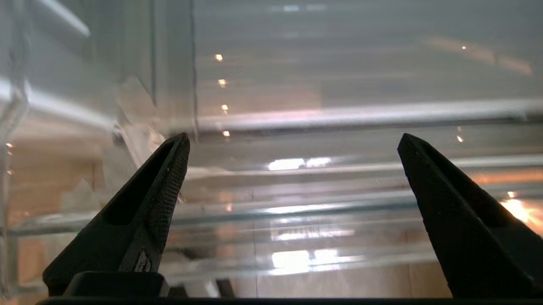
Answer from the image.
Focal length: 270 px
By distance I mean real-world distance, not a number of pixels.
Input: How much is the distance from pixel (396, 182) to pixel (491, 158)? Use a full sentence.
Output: As the crow flies, pixel (396, 182) to pixel (491, 158) is 11.6 cm.
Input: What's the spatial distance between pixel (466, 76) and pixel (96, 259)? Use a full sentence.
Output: As the crow flies, pixel (466, 76) to pixel (96, 259) is 31.6 cm.
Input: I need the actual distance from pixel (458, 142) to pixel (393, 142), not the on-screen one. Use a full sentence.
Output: The segment joining pixel (458, 142) and pixel (393, 142) has a length of 7.9 cm.
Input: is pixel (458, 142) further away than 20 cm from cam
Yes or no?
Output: yes
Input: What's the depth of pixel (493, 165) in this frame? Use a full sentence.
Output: In this image, the depth of pixel (493, 165) is roughly 29.3 cm.
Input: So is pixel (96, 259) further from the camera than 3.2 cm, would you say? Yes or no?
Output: yes
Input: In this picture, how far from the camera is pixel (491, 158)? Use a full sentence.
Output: Measured from the camera, pixel (491, 158) is 29.6 cm away.
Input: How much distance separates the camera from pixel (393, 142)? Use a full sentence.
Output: In this image, the depth of pixel (393, 142) is roughly 28.3 cm.
